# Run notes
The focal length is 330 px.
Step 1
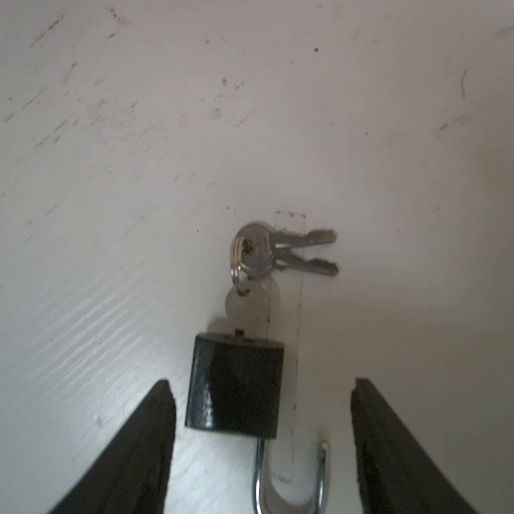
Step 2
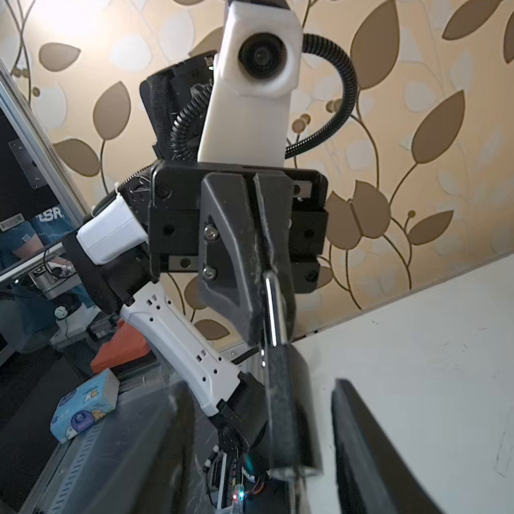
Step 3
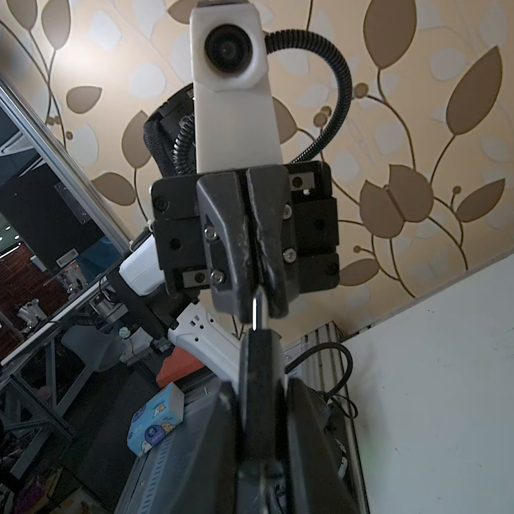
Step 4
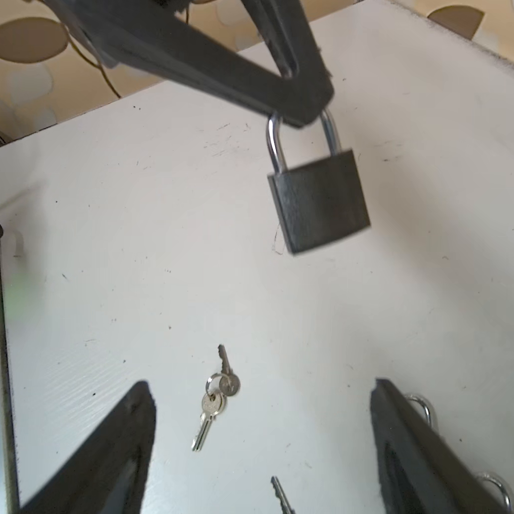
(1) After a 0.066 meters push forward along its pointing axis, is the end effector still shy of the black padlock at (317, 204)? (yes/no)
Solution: No
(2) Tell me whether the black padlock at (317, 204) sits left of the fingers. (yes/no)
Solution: No
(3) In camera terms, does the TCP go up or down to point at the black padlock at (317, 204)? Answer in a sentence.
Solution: Per the wrist feed, pointing the jaws at the black padlock at (317, 204) needs a move up.
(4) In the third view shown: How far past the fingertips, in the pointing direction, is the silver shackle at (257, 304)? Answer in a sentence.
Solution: In the gripper's forward direction, the gap from the tips to the silver shackle at (257, 304) measures 0.023 meters.
